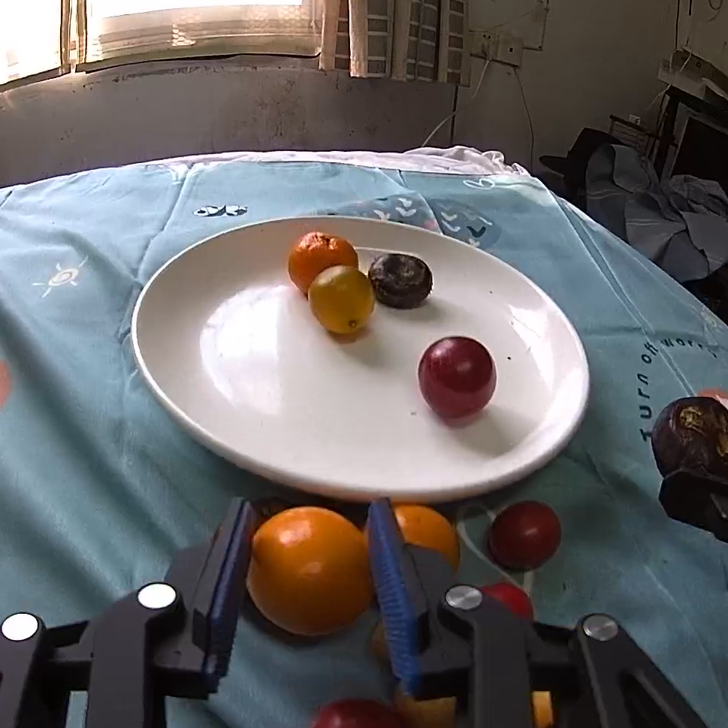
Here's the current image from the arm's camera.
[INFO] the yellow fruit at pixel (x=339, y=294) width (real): 3.8 cm
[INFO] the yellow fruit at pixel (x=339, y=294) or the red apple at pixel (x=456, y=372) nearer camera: the red apple
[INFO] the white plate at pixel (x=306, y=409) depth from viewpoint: 22.6 cm
